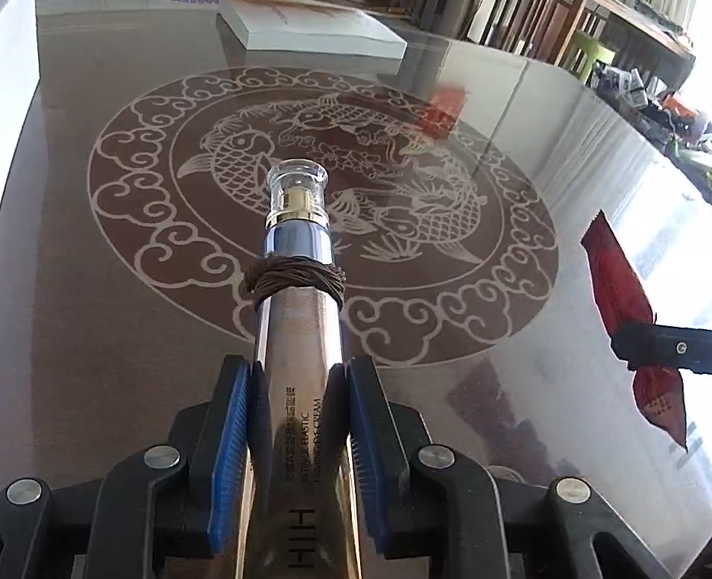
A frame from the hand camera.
the flat white box at column 311, row 28 to the surface at column 62, row 529 depth separation (centimeters) ... 40
camera depth of the gold cream tube at column 301, row 407 (centimeters) ... 11
camera range to the surface at column 398, row 262 (centimeters) ... 28
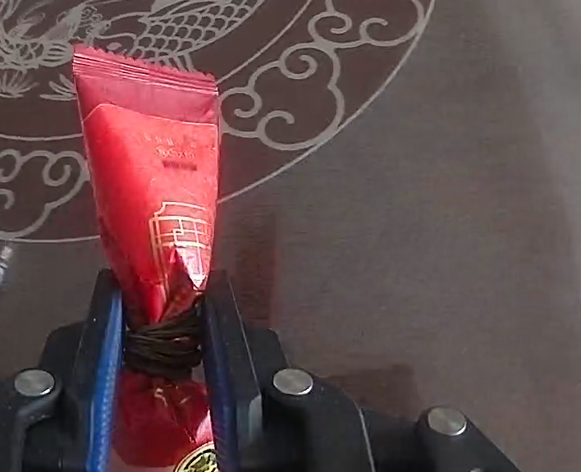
the glossy table at column 519, row 84 to the surface at column 481, row 341 depth separation (centimeters) ... 3
camera depth of the surface at column 35, row 29 (centimeters) ... 23
camera range to the red foil packet at column 154, row 168 (centimeters) ... 12
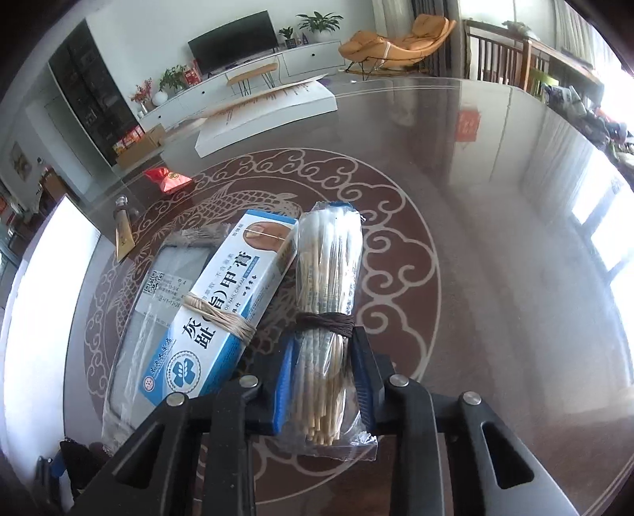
the surface at column 454, row 102 to the surface at column 350, row 347 depth separation (centimeters) ... 15
camera depth of the surface at column 366, row 272 (centimeters) ... 15
camera range to the surface at column 387, row 329 (centimeters) ... 13
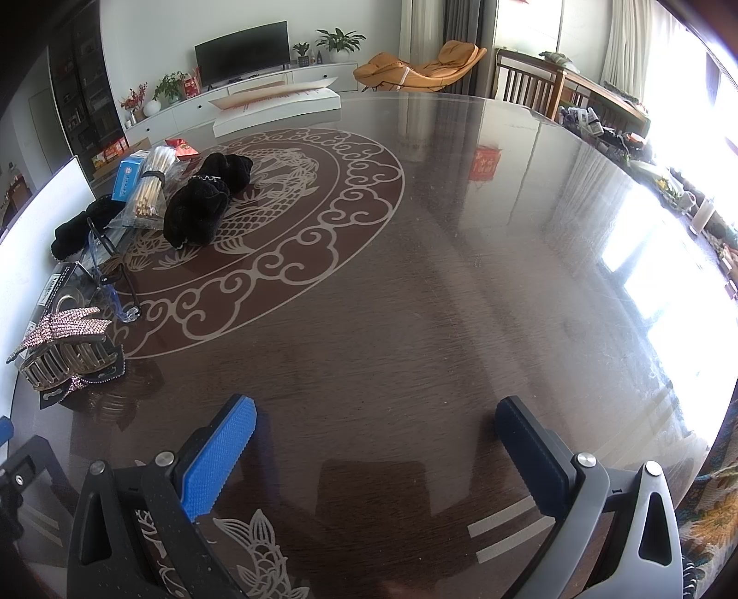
the surface at column 519, row 284 to the surface at column 517, row 367 depth separation (centimeters) ... 3
camera depth of the flat white box at column 277, row 108 (centimeters) ... 33
camera range to the surface at column 473, row 499 (centimeters) ... 9
